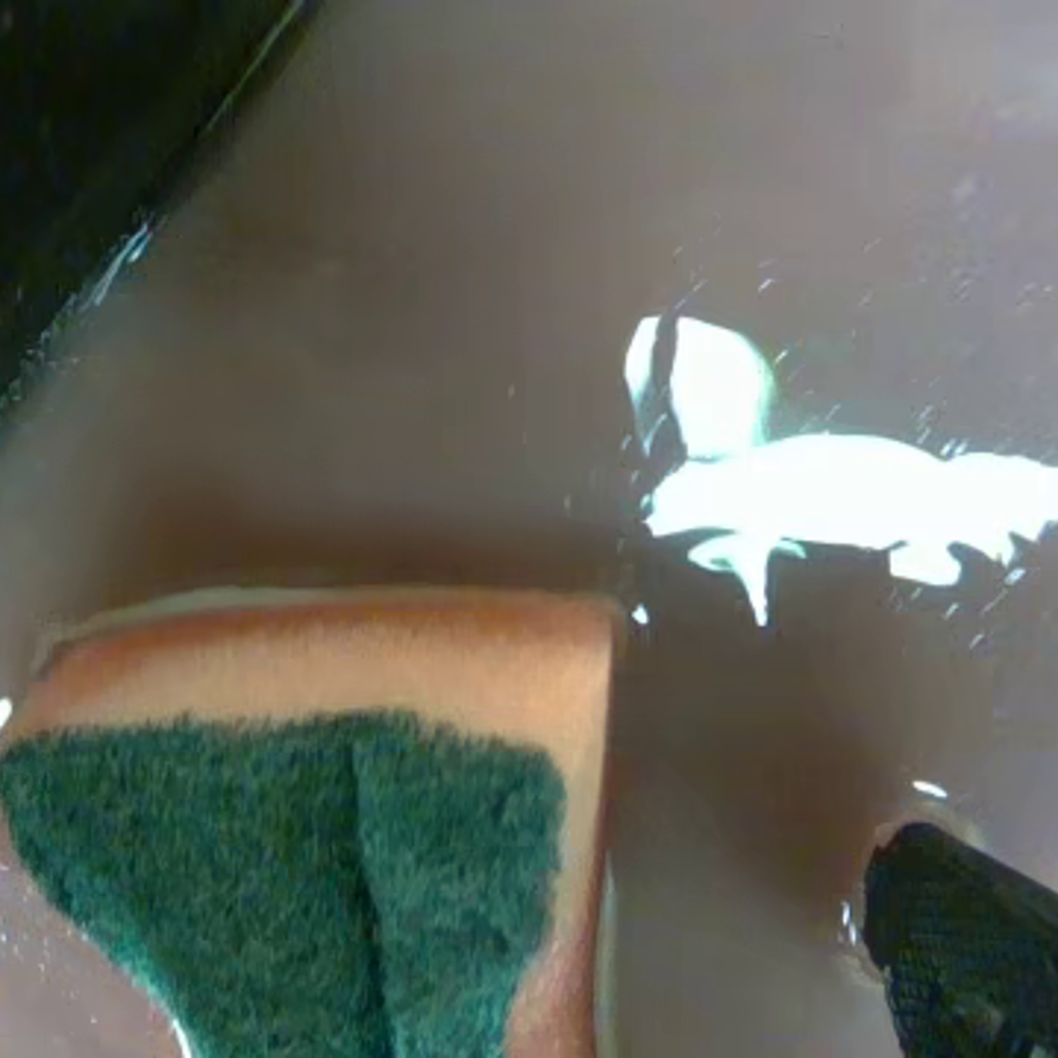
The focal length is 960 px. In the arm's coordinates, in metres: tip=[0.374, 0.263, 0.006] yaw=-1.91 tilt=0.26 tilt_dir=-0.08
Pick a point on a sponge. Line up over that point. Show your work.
Sponge: at (301, 762)
Where the gripper would land: (422, 869)
Offset right in the image: about -0.008 m
Offset up in the image: about 0.020 m
Image right, in the arm's axes = (cos(yaw), sin(yaw)) = (cos(-1.91), sin(-1.91)) = (-0.333, -0.943)
Image up, in the arm's axes = (-sin(yaw), cos(yaw)) = (0.943, -0.333)
Move = offset right * image right + offset up * image up = -0.008 * (-0.333, -0.943) + 0.020 * (0.943, -0.333) = (0.022, 0.001) m
Target = tip + move = (0.374, 0.263) + (0.022, 0.001) = (0.396, 0.264) m
Length of the move = sqrt(0.022^2 + 0.001^2) = 0.022 m
Lined up before the move (within 0.02 m)? 0.022 >= 0.02, so no
